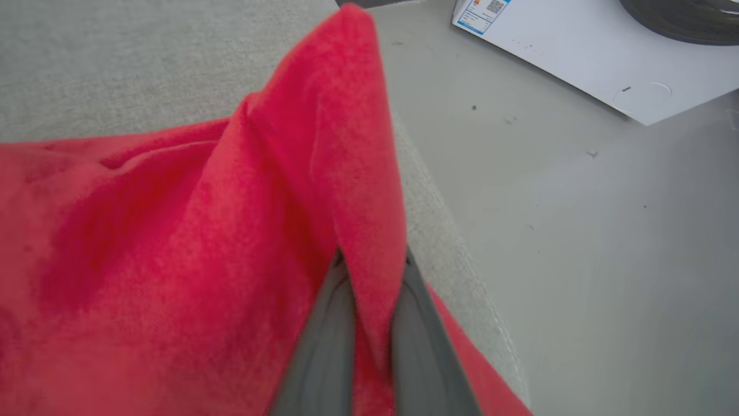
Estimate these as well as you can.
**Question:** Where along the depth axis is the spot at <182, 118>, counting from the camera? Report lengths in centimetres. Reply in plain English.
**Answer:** From where the picture was taken, the spot at <182, 118> is about 12.1 cm away.

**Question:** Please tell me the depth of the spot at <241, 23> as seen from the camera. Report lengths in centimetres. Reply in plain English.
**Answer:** From the viewpoint of this photo, the spot at <241, 23> is 14.7 cm away.

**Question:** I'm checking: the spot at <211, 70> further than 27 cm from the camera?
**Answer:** nope

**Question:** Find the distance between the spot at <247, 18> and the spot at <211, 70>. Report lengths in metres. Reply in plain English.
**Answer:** The vector from the spot at <247, 18> to the spot at <211, 70> has a length of 0.042 m.

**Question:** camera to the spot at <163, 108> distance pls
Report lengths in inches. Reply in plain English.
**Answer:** The spot at <163, 108> appears at a camera distance of 4.7 in.

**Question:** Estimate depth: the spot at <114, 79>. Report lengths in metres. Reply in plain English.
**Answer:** The spot at <114, 79> sits 0.117 m from the camera.

